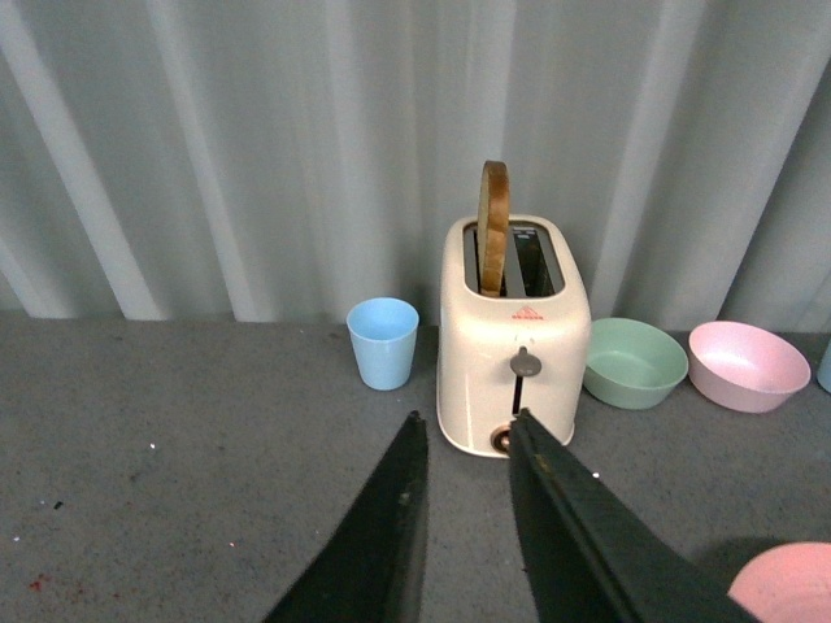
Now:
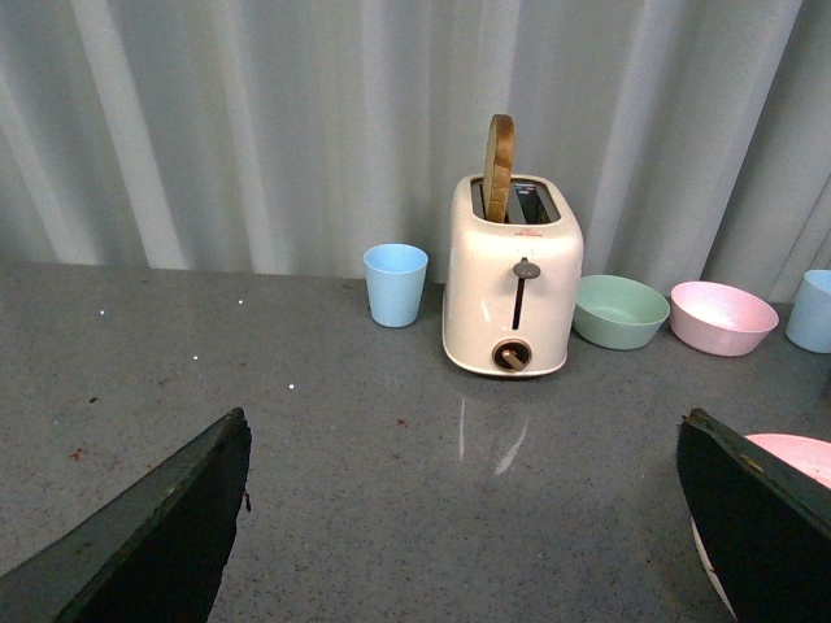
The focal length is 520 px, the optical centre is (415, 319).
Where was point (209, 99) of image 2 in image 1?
[168, 145]
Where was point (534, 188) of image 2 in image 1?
[535, 232]
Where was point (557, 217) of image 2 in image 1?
[560, 283]
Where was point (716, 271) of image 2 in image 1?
[738, 299]
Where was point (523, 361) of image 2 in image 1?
hidden
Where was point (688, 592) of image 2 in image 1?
out of view
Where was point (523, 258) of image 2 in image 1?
[522, 348]
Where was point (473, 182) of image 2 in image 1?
[466, 228]
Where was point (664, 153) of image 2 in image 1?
[680, 183]
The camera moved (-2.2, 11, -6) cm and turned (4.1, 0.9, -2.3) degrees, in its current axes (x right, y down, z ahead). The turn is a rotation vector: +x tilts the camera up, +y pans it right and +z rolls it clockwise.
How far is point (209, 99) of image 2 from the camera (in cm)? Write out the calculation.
In image 1: (168, 145)
Lens distortion: small
Without the rotation = (168, 145) rotated by (-4.1, -0.9, 2.3) degrees = (170, 175)
Parallax in y = 175 - 99 = 76 px
Pixels from centre = 175 - 319 = -144 px
Depth = (focal length * move down - pixels from centre * move ahead) / parallax = (520 * 11 - (-144) * (-6)) / 76 = (5720 - 864) / 76 = 4856 / 76 = 63.9 cm
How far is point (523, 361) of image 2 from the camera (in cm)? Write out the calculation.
In image 1: hidden, so can't triangulate
Estimated depth: about 53.2 cm
